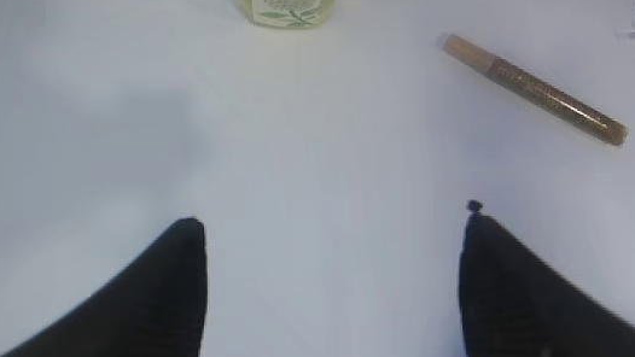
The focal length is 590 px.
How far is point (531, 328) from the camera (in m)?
0.09
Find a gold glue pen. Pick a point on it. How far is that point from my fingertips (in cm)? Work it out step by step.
Where the fingertips would meet: pixel (334, 259), depth ≈ 12.0 cm
Gold glue pen: pixel (532, 89), depth ≈ 38.2 cm
Forward = object depth − fingertip depth = 38.2 − 12.0 = 26.2 cm
Right of the fingertips ≈ 13.2 cm
Down from the fingertips ≈ -4.1 cm
Total distance = √(forward² + right² + down²) = √(26.2² + 13.2² + (-4.1)²) = 29.6 cm
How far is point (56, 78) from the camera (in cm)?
36.1
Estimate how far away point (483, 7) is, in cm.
40.4
